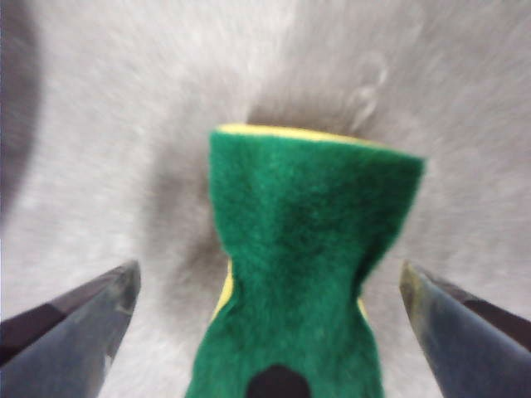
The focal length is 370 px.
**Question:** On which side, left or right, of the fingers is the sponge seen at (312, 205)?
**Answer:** right

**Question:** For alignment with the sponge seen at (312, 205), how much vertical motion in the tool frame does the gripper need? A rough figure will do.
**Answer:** 3 cm up

